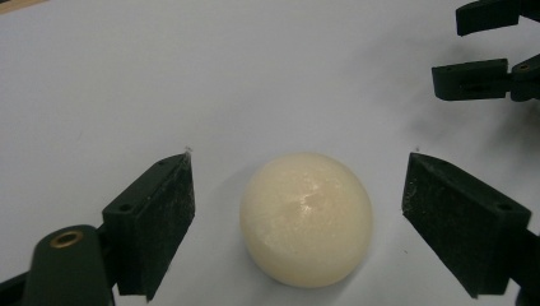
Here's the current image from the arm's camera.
> Estimate the camera's range to the cream-coloured ball. Reply in plain English.
The depth is 12.6cm.
> How broad is the cream-coloured ball? Reply in plain English.
Around 6.4cm across.
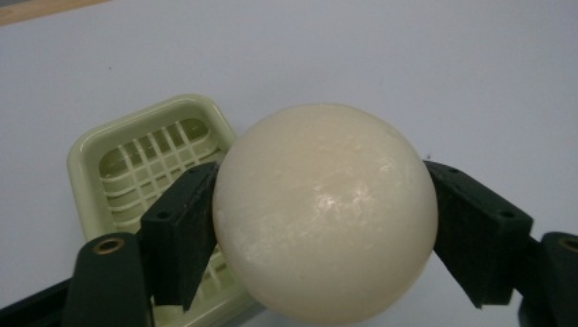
> Estimate the camera's range to the pale green slatted tray. Reply in plain English.
The depth is 17.5cm.
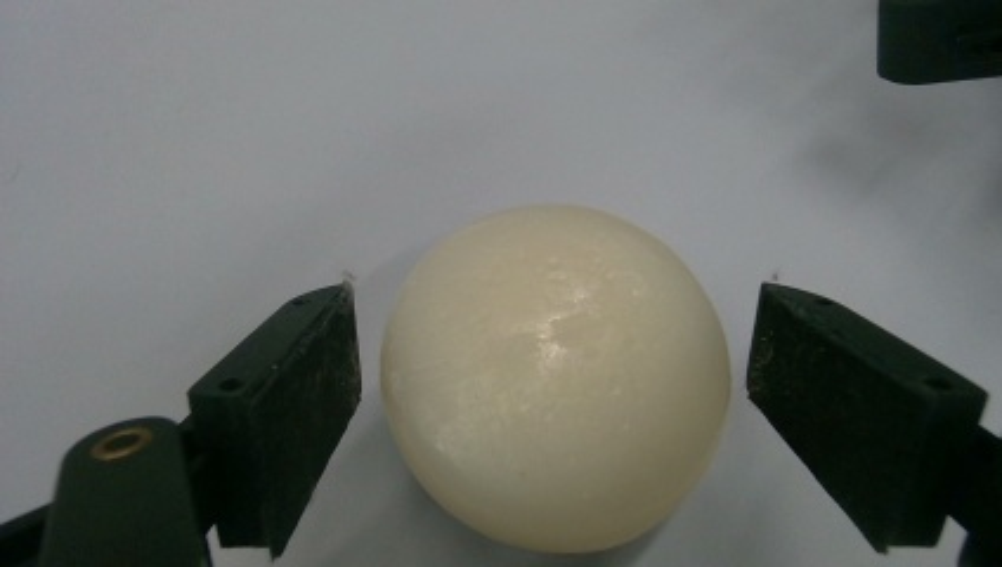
> Estimate the camera's range to the cream-coloured ball. Reply in plain English.
The depth is 8.8cm.
